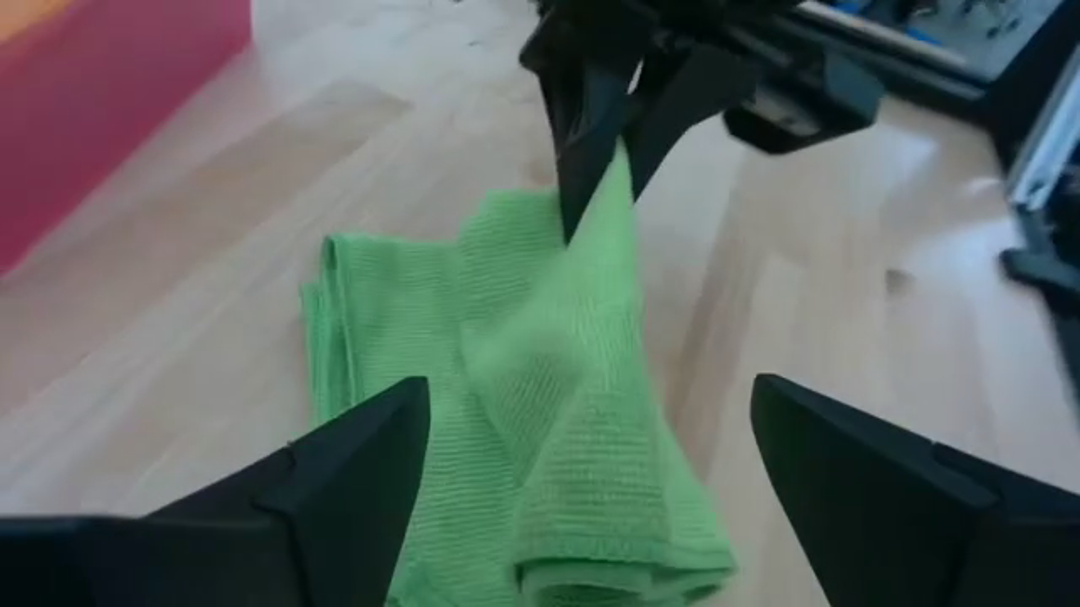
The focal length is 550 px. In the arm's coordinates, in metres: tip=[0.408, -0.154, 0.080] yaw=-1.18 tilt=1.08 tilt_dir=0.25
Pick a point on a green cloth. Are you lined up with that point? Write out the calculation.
Green cloth: pixel (564, 515)
Where the gripper would land if it went straight down: (546, 482)
Offset right in the image ≈ 0.005 m
Offset up in the image ≈ -0.007 m
Image right, in the arm's axes = (cos(yaw), sin(yaw)) = (cos(-1.18), sin(-1.18)) = (0.381, -0.925)
Image up, in the arm's axes = (-sin(yaw), cos(yaw)) = (0.925, 0.381)
Move = offset right × image right + offset up × image up = 0.005 × (0.381, -0.925) + (-0.007) × (0.925, 0.381) = (-0.005, -0.007) m
New position = tip + move = (0.408, -0.154) + (-0.005, -0.007) = (0.403, -0.161) m
Length of the move = √((-0.005)² + (-0.007)²) = 0.009 m
Lined up (within 0.02 m)? 0.009 < 0.02, so yes
